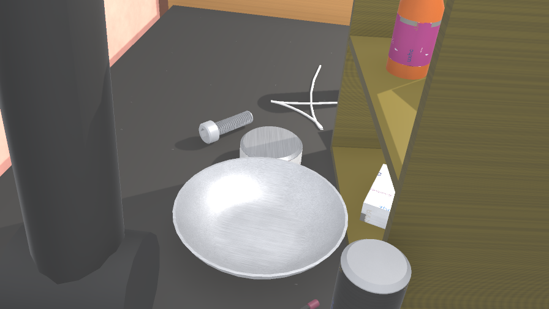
the bolt at (223, 127) camera depth:
70.7 centimeters
camera range to the bowl at (260, 217):
58.3 centimeters
more distant of the point at (54, 125) / the point at (250, 186):
The point at (250, 186)
camera proximity the point at (255, 204) vs the point at (515, 112):
The point at (515, 112)
nearer item, the point at (255, 125) vs the point at (274, 16):
The point at (255, 125)
3D dist the bowl at (260, 217) to the bolt at (223, 127):
17.8 centimeters
camera depth of the point at (340, 178):
64.2 centimeters
